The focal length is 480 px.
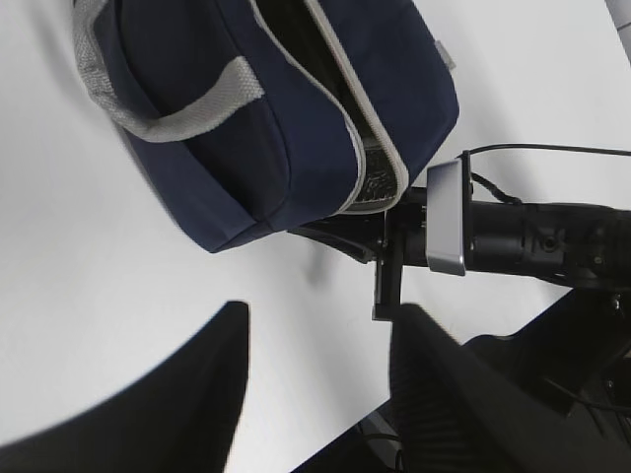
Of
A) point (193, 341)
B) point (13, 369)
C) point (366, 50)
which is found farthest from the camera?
point (13, 369)

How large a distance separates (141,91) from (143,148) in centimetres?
8.4

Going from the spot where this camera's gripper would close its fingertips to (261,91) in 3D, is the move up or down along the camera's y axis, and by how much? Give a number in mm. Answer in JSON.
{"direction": "up", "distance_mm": 92}

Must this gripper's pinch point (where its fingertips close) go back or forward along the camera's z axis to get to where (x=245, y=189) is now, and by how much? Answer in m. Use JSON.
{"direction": "forward", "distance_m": 0.163}

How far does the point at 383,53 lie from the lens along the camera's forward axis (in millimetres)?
283

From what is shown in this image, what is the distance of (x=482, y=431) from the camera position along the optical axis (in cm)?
6.7

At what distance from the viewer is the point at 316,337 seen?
0.456 m

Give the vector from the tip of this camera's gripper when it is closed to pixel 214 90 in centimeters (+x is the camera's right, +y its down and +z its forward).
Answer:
(-5.3, -9.7, 12.3)

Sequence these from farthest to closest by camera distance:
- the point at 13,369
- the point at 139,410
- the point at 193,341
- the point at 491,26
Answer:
the point at 491,26
the point at 13,369
the point at 193,341
the point at 139,410

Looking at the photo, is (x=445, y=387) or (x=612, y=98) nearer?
(x=445, y=387)

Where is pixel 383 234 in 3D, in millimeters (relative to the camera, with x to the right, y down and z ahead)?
(45, 9, 326)

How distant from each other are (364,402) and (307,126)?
0.318 meters

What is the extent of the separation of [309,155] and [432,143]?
0.298 ft

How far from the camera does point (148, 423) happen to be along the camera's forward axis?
6.5 cm

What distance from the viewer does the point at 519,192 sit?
0.575 metres

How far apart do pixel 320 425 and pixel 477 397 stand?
1.317 feet

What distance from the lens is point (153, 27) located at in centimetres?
26.2

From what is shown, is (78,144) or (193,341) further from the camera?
(78,144)

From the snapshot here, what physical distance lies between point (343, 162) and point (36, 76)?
297mm

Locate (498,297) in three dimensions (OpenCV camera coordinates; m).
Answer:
(0.203, 0.085, 0.541)

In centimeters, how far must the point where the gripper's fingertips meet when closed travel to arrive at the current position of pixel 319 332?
34.5

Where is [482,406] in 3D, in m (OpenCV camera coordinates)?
(0.025, 0.028, 0.074)

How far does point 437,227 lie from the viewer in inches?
11.59

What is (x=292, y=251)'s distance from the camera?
459 mm

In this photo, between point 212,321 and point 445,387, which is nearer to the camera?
point 445,387

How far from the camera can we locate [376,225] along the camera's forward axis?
1.076 feet
